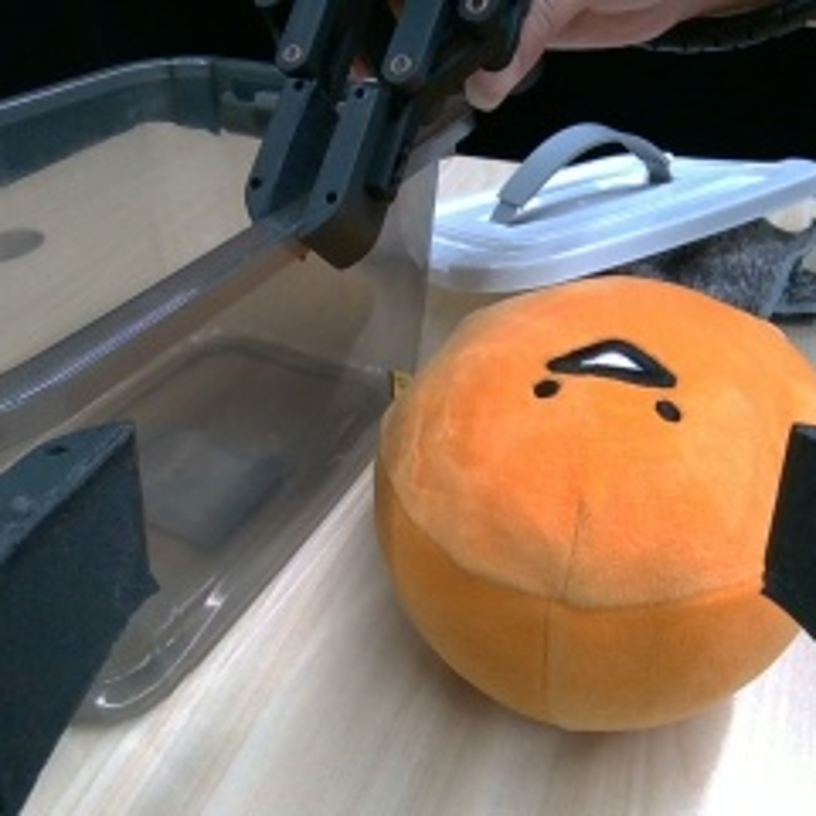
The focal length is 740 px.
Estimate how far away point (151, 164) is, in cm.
33.0
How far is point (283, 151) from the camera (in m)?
0.182
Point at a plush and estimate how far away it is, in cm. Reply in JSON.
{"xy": [596, 494], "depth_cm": 15.1}
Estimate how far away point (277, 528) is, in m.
0.247
